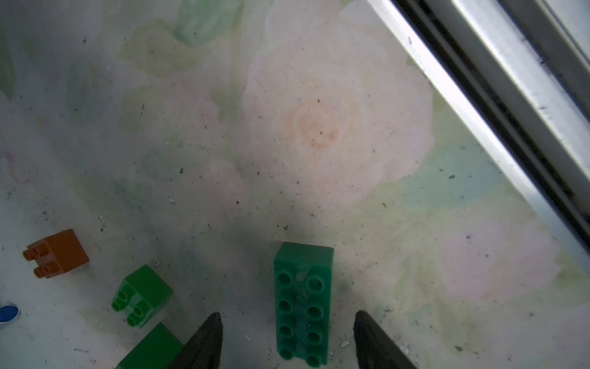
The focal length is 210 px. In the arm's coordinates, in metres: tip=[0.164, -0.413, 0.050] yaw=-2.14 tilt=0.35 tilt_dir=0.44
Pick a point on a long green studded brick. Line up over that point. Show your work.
Long green studded brick: at (301, 303)
Spot straight below the gripper: (294, 297)
Offset right in the picture: about 0.004 m
Offset up in the picture: about -0.004 m
Picture right, in the arm's axes = (cos(yaw), sin(yaw)) = (cos(-2.14), sin(-2.14)) = (-0.539, -0.842)
Picture up, in the arm's axes = (-sin(yaw), cos(yaw)) = (0.842, -0.539)
Move = offset right * picture right + offset up * picture up = 0.004 * (-0.539, -0.842) + (-0.004) * (0.842, -0.539) = (-0.006, -0.001) m
Goal = tip + move = (0.164, -0.413) + (-0.006, -0.001) = (0.158, -0.414) m
Length of the move = sqrt((-0.006)^2 + (-0.001)^2) = 0.006 m
Lined up before the move (within 0.02 m)? 0.006 < 0.02, so yes
